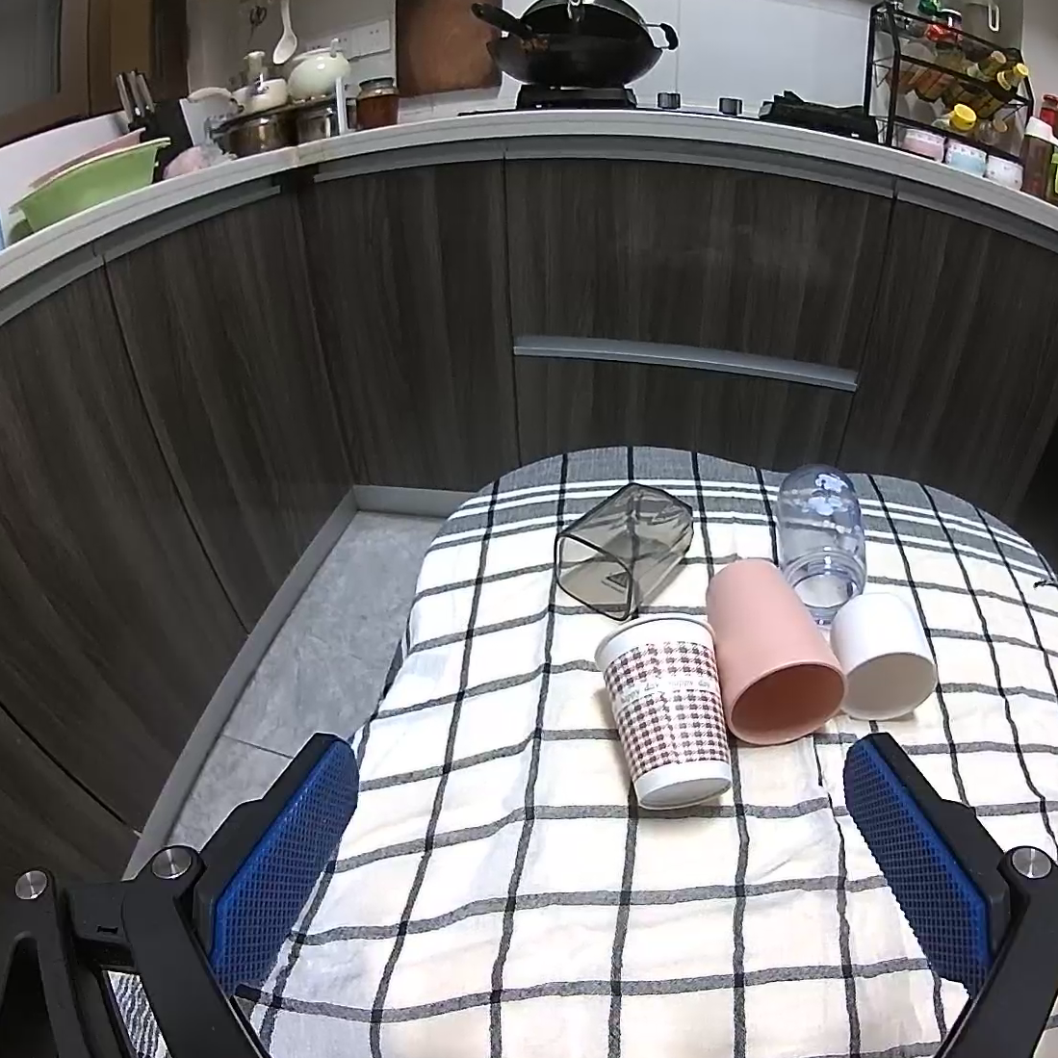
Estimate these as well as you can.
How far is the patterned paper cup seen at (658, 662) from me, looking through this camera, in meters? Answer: 0.312m or so.
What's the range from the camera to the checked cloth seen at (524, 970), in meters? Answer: Approximately 0.241m.
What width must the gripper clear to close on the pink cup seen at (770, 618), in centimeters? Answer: Best guess: 6.5cm.
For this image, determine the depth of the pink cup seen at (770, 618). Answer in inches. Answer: Roughly 13.2in from the viewpoint.
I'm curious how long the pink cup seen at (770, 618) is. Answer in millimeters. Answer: My estimate is 117mm.
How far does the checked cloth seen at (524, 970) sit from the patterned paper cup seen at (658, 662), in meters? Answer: 0.177m or so.
